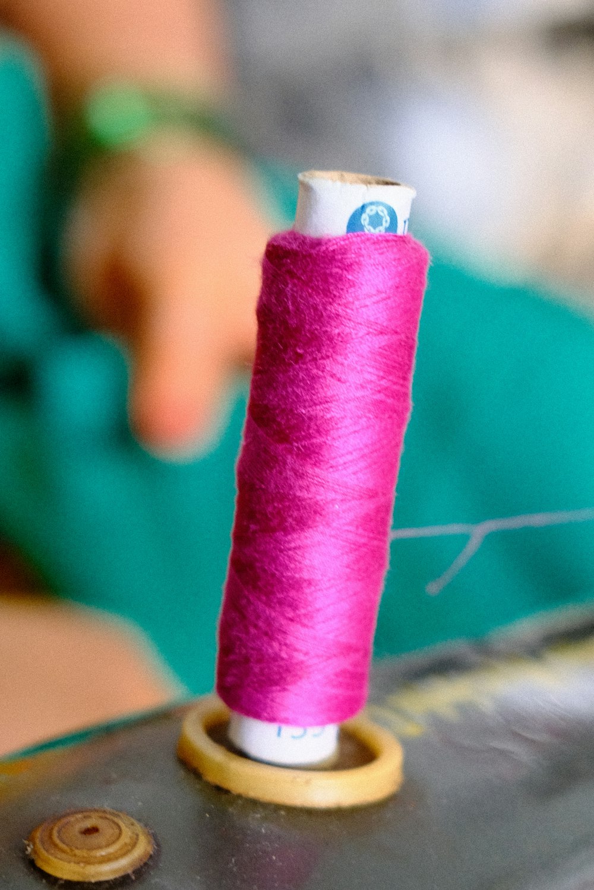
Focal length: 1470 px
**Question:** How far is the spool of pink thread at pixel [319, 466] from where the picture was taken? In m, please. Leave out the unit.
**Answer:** 0.172

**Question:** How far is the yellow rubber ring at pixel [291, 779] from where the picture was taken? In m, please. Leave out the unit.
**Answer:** 0.171

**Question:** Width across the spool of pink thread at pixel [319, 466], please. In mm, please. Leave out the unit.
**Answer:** 18

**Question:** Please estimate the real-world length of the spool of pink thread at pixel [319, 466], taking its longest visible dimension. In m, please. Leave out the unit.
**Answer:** 0.070

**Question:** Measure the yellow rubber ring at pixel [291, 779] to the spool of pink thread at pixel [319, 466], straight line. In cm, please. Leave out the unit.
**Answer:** 3.6

